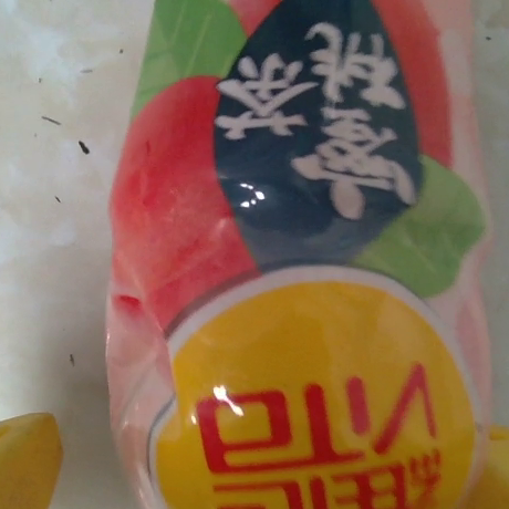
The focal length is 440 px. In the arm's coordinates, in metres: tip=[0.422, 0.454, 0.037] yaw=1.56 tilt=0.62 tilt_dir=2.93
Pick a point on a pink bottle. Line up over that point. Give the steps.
Pink bottle: pixel (302, 220)
Where the gripper would land: (238, 434)
Offset right in the image ≈ 0.002 m
Offset up in the image ≈ 0.036 m
Image right, in the arm's axes = (cos(yaw), sin(yaw)) = (cos(1.56), sin(1.56)) = (0.011, 1.000)
Image up, in the arm's axes = (-sin(yaw), cos(yaw)) = (-1.000, 0.011)
Move = offset right * image right + offset up * image up = 0.002 * (0.011, 1.000) + 0.036 * (-1.000, 0.011) = (-0.036, 0.002) m
New position = tip + move = (0.422, 0.454) + (-0.036, 0.002) = (0.386, 0.456) m
Distance to move = sqrt((-0.036)^2 + 0.002^2) = 0.036 m
Lined up before the move (within 0.02 m)? 0.036 >= 0.02, so no
